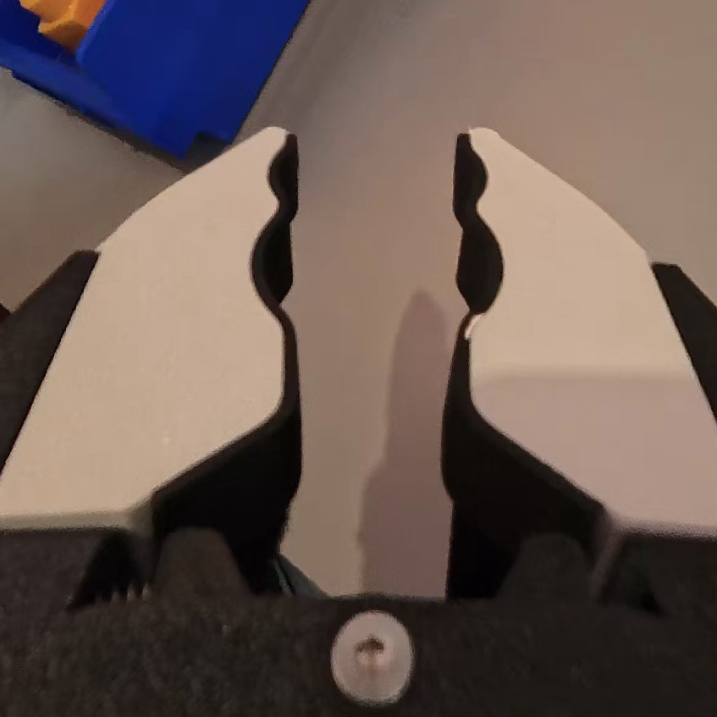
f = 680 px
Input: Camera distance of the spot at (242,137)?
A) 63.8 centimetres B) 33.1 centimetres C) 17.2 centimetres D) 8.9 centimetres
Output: B
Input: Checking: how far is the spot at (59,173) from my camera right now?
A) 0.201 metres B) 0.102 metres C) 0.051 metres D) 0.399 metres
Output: D
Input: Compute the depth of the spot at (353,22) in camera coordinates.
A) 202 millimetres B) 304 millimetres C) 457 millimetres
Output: B
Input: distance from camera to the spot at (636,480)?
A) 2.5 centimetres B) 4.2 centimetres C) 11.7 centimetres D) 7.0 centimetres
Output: D
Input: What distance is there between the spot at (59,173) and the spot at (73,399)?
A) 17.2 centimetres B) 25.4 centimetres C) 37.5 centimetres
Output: C
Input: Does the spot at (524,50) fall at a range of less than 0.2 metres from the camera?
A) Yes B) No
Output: B
